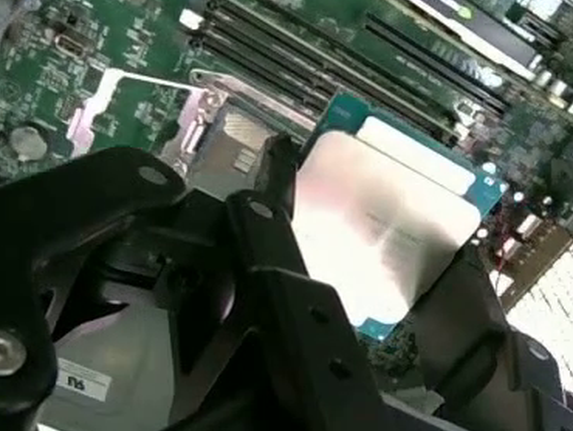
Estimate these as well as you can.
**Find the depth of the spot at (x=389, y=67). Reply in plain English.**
That's 32 centimeters.

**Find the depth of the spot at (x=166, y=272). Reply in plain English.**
That's 11 centimeters.

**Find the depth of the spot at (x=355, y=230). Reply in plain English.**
That's 14 centimeters.

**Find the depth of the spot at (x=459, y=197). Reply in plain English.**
That's 14 centimeters.

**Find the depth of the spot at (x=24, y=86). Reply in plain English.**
That's 33 centimeters.

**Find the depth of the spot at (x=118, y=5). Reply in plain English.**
That's 31 centimeters.

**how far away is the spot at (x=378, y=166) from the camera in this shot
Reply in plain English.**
Around 14 centimeters.

